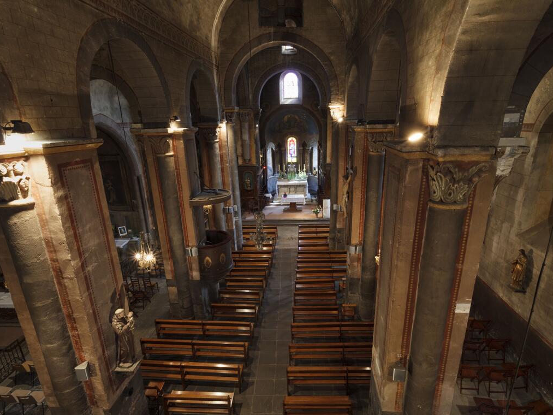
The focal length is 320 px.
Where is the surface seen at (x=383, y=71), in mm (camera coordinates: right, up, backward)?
(2528, 3220, -7655)

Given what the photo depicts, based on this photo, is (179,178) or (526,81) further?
(179,178)

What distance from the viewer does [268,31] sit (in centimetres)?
1306

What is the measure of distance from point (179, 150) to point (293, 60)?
13.8 m

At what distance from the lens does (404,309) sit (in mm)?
5421

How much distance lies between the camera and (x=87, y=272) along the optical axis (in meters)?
5.16

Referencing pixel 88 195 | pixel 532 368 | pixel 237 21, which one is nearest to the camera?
pixel 88 195

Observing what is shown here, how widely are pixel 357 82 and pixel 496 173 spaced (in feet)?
26.0

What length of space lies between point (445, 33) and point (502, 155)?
169cm

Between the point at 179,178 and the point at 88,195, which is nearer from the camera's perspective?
the point at 88,195

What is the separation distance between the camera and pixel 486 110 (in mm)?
3975

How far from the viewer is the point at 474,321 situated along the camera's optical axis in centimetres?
908

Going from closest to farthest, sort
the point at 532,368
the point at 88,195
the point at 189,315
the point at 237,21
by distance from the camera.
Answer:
the point at 88,195, the point at 532,368, the point at 189,315, the point at 237,21

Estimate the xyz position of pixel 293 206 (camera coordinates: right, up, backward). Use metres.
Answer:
(1.15, 0.09, -21.51)

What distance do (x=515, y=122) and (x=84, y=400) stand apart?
27.8ft

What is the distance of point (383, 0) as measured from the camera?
6.63 meters

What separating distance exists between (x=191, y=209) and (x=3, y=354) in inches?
268

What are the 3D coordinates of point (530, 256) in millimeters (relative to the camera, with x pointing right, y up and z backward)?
(6117, -1177, -7897)

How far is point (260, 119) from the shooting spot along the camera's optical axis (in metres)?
25.2

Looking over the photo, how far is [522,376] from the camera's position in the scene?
766cm

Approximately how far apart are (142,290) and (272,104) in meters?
17.8

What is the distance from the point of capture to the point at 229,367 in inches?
302
